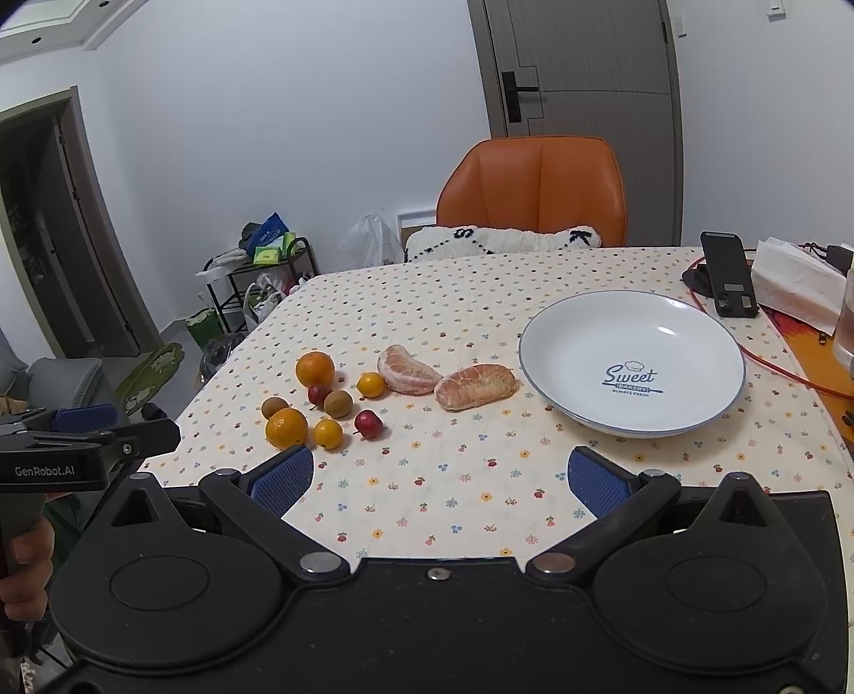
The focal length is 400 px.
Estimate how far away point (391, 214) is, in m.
1.83
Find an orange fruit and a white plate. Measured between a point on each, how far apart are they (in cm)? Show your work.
Orange fruit: pixel (315, 369), depth: about 38.8 cm
White plate: pixel (635, 364), depth: about 34.1 cm
Gap in the image plane: about 30.7 cm
Depth gap = 38.8 - 34.1 = 4.7 cm
Total distance = sqrt(gap in the image plane^2 + depth gap^2) = sqrt(30.7^2 + 4.7^2) = 31.1 cm
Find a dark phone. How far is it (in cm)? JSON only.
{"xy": [734, 294], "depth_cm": 38.2}
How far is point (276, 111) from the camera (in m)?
1.58
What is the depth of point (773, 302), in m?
0.36
